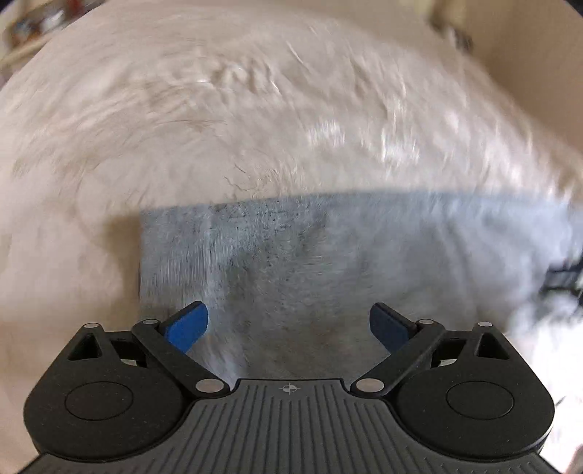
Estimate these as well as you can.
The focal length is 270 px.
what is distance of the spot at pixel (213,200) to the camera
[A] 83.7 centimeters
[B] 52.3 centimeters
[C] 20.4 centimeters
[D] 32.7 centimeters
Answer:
C
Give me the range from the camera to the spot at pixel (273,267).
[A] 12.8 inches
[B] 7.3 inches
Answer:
B
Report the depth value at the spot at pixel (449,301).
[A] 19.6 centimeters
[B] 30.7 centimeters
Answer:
A
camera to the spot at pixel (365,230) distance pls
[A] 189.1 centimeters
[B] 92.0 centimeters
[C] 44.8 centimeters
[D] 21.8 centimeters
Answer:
D
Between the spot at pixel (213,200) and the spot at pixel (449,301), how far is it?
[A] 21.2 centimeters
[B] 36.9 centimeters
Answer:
A
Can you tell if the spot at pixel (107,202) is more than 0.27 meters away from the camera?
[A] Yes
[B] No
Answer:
B
